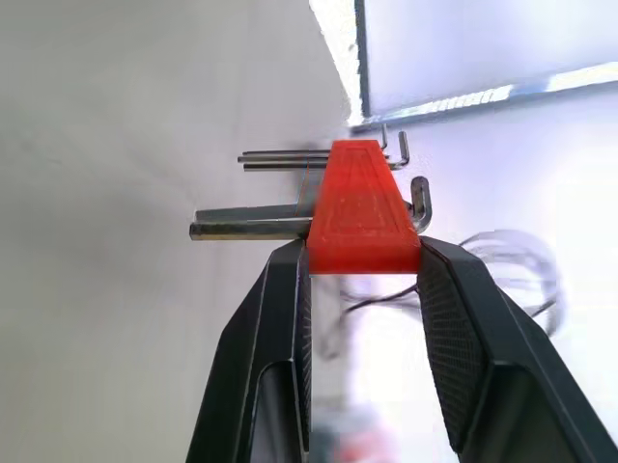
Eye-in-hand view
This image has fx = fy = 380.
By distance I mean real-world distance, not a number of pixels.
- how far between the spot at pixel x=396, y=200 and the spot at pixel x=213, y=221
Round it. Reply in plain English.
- Measured point to point, the spot at pixel x=396, y=200 and the spot at pixel x=213, y=221 are 5 cm apart.
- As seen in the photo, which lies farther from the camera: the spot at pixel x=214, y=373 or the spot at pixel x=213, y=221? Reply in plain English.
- Out of the spot at pixel x=214, y=373 and the spot at pixel x=213, y=221, the one further from the camera is the spot at pixel x=213, y=221.
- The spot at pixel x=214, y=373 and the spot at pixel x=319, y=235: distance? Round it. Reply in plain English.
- The Euclidean distance from the spot at pixel x=214, y=373 to the spot at pixel x=319, y=235 measures 5 cm.
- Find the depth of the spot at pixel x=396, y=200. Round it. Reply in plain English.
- The camera is separated from the spot at pixel x=396, y=200 by 11 cm.
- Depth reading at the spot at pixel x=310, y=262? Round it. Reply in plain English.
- The estimated depth of the spot at pixel x=310, y=262 from the camera is 9 cm.
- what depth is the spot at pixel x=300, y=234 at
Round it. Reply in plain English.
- Along the camera's viewing axis, the spot at pixel x=300, y=234 is 11 cm out.
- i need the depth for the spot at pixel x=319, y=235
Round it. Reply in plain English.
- Judging by eye, the spot at pixel x=319, y=235 is 10 cm from the camera.
